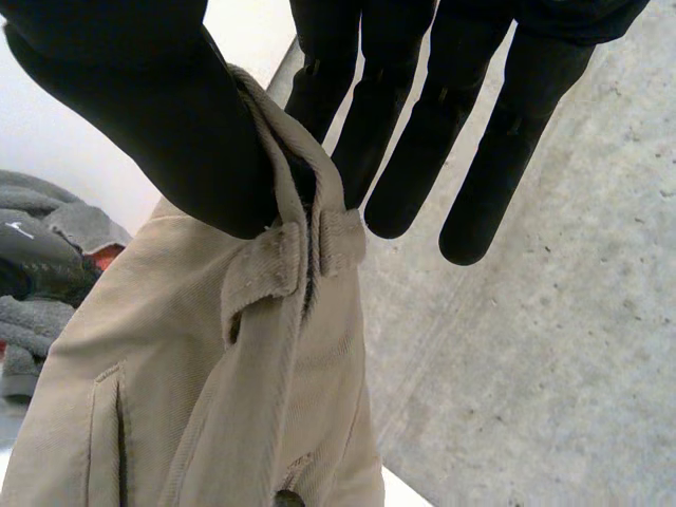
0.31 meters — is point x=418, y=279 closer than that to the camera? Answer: No.
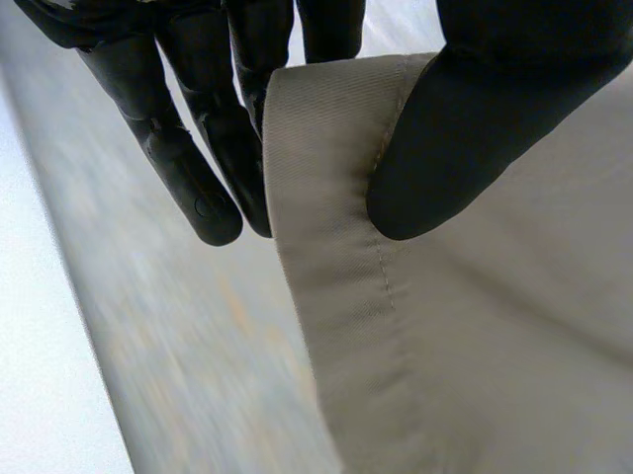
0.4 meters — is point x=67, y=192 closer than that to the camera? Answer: No.
